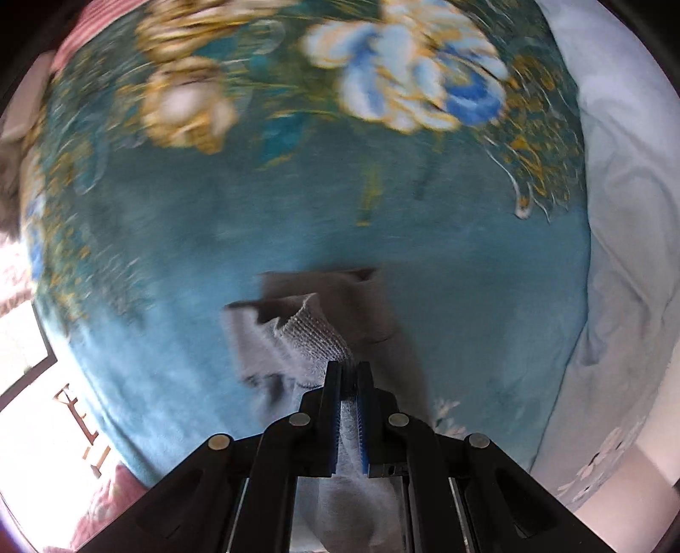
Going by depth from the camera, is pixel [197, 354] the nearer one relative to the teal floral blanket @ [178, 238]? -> nope
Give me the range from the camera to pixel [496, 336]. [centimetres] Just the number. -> 27.3
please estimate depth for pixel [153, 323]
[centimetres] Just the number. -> 22.5
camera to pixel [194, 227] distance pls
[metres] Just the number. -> 0.206
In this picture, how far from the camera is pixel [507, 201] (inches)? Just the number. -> 8.8
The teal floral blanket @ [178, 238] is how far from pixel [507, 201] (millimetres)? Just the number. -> 333
